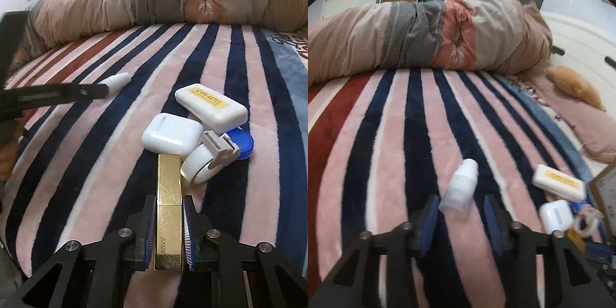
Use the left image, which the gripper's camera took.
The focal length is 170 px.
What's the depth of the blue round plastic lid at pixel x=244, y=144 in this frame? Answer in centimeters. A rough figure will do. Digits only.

13

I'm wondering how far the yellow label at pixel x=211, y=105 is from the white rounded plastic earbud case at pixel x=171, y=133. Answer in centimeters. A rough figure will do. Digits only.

4

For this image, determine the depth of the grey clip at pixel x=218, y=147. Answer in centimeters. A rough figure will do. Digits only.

11

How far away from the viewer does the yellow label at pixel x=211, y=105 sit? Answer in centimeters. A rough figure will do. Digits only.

14

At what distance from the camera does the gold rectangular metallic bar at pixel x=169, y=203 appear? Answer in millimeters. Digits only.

110

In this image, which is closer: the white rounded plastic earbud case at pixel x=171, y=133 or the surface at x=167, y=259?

surface at x=167, y=259

